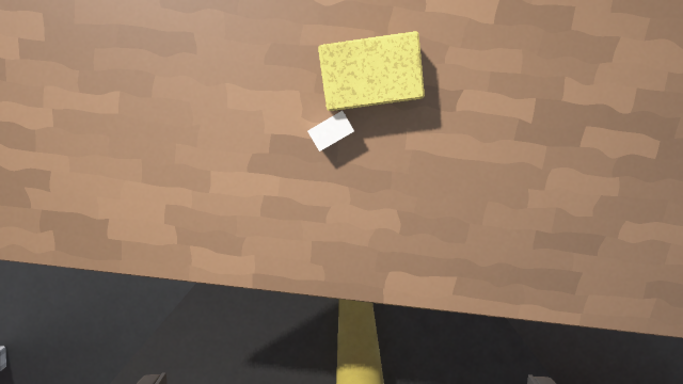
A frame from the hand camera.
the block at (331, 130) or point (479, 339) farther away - Point (479, 339).
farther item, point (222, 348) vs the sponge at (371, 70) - Point (222, 348).
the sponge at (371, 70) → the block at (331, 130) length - 0.066 m.
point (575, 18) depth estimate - 0.387 m.
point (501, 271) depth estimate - 0.437 m.
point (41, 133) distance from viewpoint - 0.413 m.
